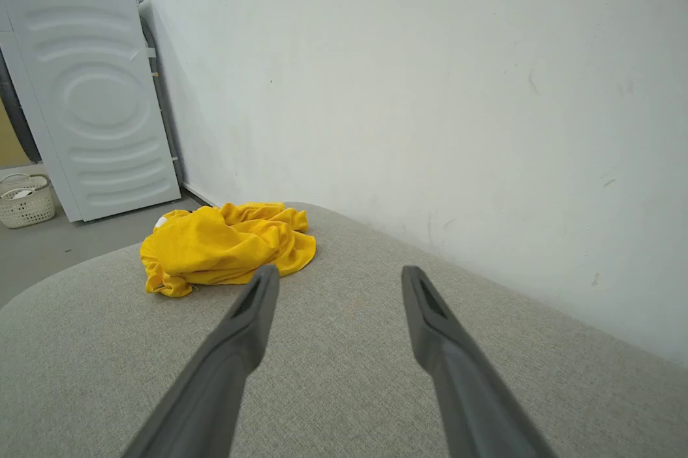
<question>Would a person carrying the garment at (211,243) over to the grey cushion at (92,341) have to move it toward the right or the left side of the photo?</question>
<answer>Left.</answer>
<question>Please state whether the garment at (211,243) is down or up from the grey cushion at (92,341) in the image frame.</question>
<answer>Up.</answer>
